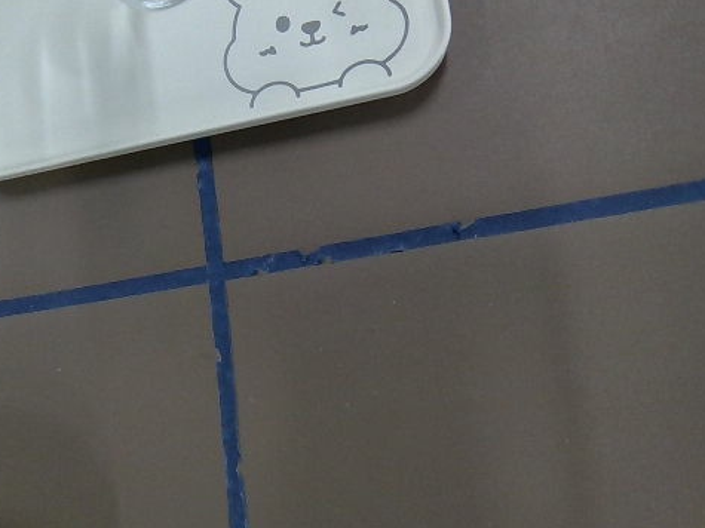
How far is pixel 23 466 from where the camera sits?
1.224 ft

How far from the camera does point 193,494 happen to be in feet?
1.156

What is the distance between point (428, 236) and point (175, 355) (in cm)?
14.9

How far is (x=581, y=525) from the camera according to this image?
0.317 meters

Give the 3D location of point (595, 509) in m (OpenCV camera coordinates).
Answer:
(0.111, 0.112, 0.317)

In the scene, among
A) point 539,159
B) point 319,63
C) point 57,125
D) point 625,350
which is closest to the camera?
point 625,350

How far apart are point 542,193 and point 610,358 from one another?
85 mm

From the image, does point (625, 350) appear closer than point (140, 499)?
Yes

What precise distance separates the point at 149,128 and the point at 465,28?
7.15 inches

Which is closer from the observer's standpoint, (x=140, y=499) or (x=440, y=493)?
(x=440, y=493)

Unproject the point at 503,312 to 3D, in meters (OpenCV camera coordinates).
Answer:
(0.073, 0.024, 0.338)

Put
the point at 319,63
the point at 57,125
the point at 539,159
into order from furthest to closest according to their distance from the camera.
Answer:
the point at 57,125 → the point at 319,63 → the point at 539,159

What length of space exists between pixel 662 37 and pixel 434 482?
0.243m

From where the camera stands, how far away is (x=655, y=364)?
1.057ft

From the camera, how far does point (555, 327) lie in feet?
1.092

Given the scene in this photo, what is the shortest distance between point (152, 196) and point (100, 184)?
1.37 inches

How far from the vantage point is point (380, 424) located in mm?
340

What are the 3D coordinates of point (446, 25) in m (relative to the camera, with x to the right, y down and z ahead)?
(0.048, -0.122, 0.357)

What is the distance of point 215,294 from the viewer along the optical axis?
1.206 feet

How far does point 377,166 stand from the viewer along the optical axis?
361mm

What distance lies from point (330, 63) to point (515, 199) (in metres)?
0.124

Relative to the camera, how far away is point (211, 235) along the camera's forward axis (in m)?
0.373

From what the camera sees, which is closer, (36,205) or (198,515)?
(198,515)
